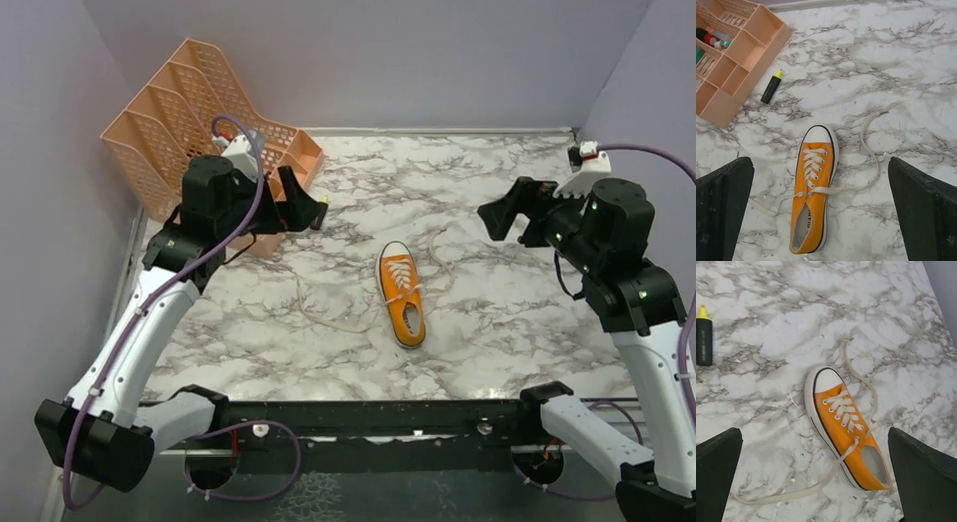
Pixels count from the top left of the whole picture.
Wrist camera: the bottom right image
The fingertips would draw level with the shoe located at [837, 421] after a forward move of 17.6 centimetres.
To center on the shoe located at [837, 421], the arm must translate right.
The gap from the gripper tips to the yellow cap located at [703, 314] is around 34.4 centimetres.
